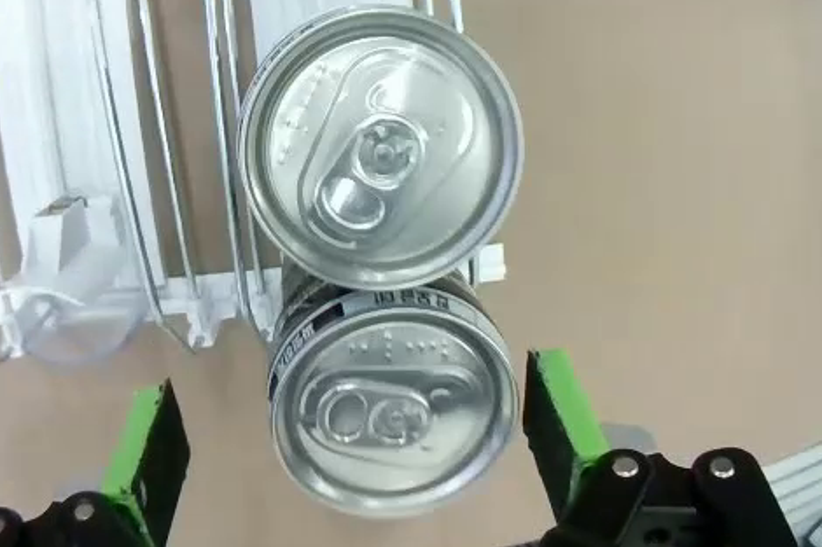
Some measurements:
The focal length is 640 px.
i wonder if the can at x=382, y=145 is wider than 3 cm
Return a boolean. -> True
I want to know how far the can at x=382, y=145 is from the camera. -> 119 mm
